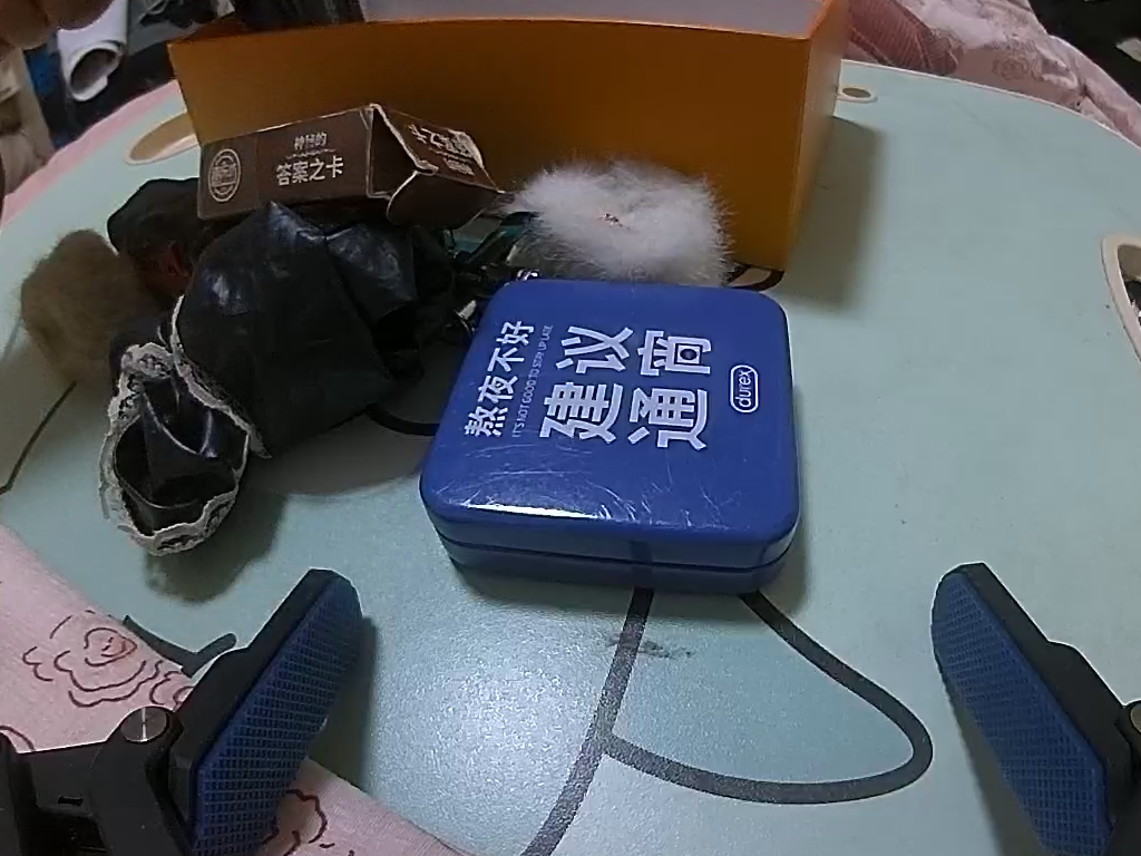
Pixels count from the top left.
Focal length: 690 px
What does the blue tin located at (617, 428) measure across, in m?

0.062 m

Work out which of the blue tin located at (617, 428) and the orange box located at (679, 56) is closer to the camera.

The blue tin

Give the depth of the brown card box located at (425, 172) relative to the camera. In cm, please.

12.7 cm

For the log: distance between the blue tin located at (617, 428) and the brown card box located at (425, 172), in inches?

2.5 in

